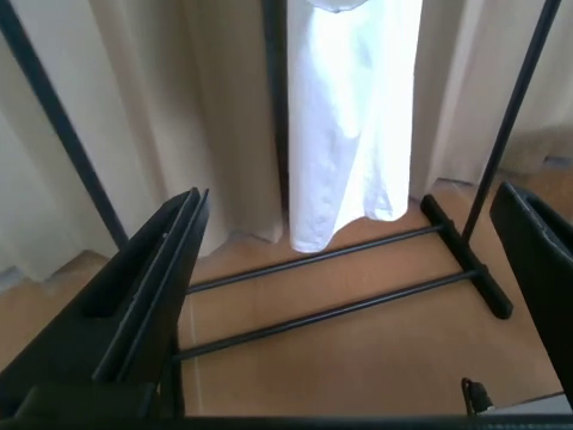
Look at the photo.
The camera sees the surface at (135, 48) at a depth of 62.1 cm.
The surface at (263, 197) appears at a camera distance of 92.9 cm.
Of the surface at (460, 173) and the surface at (388, 178), the lower depth value goes to the surface at (388, 178).
